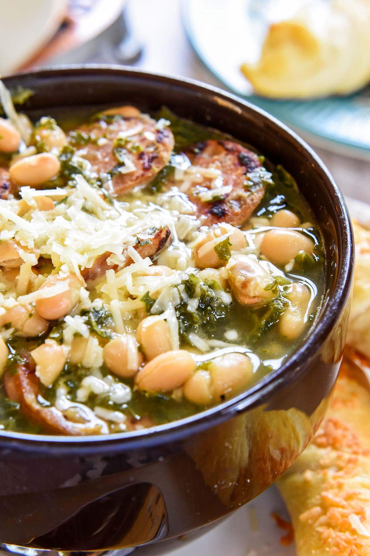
The true width of the browned sausage slice at (126, 149) is 0.03 meters.
Measured from the camera, the sliced sausage at (43, 414) is 0.21 meters away.
The estimated depth of the white bean at (35, 169) from the camera is 0.26 meters.
